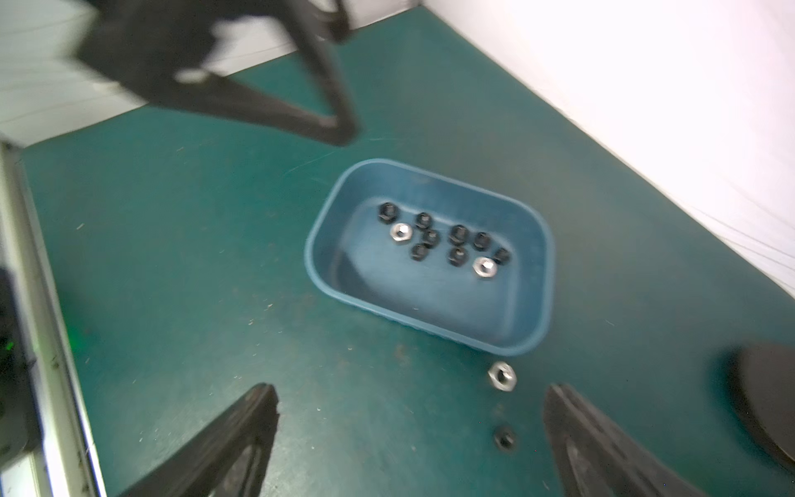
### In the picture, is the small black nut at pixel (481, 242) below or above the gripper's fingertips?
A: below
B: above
B

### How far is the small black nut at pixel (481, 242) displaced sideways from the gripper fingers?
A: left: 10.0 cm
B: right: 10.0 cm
B

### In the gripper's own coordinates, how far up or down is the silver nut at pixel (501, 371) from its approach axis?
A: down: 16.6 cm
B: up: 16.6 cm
A

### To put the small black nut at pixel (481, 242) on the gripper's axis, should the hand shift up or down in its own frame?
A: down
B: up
A

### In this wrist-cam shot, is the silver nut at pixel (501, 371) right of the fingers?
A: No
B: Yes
B

